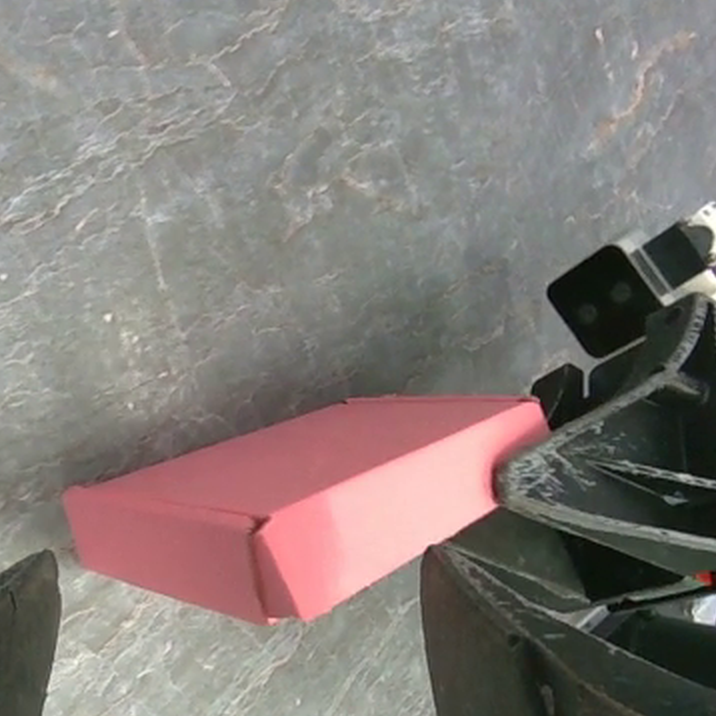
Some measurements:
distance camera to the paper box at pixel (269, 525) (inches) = 6.7
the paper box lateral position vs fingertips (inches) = right: 0.3
